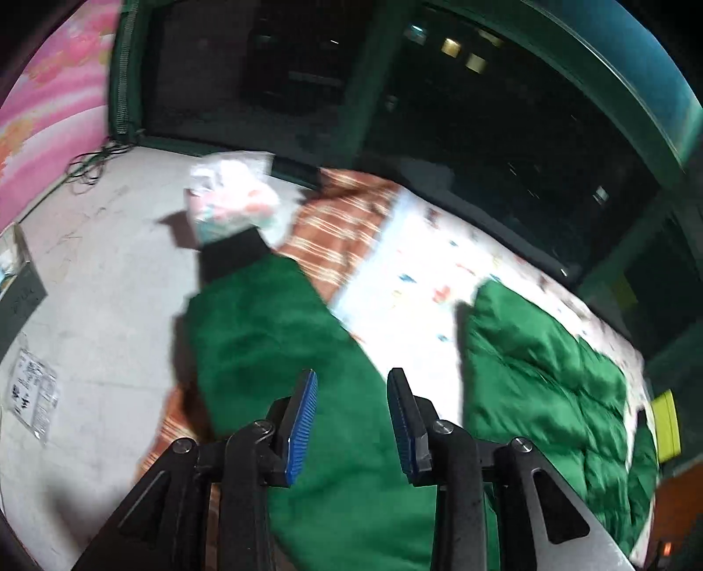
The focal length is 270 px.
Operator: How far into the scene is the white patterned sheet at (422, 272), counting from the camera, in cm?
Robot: 39.5 cm.
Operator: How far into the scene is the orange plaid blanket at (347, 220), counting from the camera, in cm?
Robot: 42.3 cm.
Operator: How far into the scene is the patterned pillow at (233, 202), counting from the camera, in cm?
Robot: 32.1 cm.
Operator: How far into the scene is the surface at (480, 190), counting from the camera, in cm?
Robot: 41.4 cm.
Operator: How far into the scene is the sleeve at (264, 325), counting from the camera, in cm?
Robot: 24.1 cm.
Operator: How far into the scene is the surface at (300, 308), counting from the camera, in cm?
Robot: 26.6 cm.
